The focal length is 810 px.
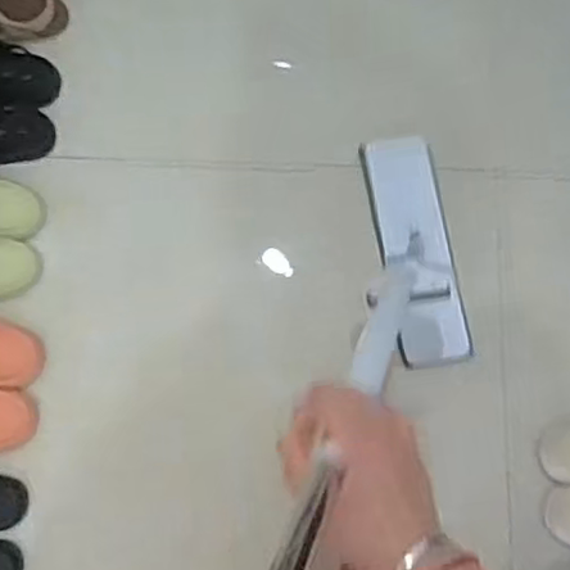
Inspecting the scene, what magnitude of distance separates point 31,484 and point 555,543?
75.0cm

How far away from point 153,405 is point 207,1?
0.73m

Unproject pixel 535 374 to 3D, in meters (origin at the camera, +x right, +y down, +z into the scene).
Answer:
(0.365, 0.128, 1.193)

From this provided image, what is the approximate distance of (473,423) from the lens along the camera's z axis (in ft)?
4.00

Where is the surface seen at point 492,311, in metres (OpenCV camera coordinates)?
(0.311, 0.038, 1.224)

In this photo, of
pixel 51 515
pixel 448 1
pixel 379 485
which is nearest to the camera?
pixel 379 485

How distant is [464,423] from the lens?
1.22 m

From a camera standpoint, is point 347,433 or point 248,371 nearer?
point 347,433

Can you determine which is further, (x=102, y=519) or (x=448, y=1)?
(x=448, y=1)

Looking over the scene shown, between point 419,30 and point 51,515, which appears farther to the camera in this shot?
point 419,30

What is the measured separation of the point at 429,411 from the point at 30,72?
80.0cm

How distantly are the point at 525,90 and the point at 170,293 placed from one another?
70.6 cm

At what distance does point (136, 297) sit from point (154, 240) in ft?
0.30

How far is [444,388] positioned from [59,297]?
59.5cm

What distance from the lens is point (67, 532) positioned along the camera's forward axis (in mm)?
1201

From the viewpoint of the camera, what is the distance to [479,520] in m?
1.21

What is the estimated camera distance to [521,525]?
1.19m

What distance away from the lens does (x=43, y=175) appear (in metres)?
1.22

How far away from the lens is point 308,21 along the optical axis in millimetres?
1428

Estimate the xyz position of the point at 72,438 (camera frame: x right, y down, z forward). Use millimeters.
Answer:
(-316, 225, 1222)

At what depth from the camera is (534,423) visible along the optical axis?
46.71 inches

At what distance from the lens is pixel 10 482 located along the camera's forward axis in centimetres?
119.2

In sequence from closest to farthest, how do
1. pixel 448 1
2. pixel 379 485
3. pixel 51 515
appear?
pixel 379 485, pixel 51 515, pixel 448 1
